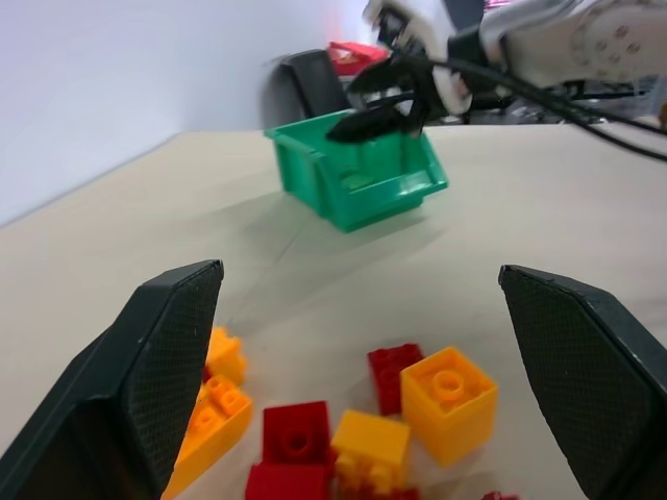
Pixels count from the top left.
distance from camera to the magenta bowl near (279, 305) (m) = magenta bowl not visible
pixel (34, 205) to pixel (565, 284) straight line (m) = 0.662
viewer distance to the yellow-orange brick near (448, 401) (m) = 0.182
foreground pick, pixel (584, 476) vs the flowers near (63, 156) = flowers not visible
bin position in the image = (360, 171)
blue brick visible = no
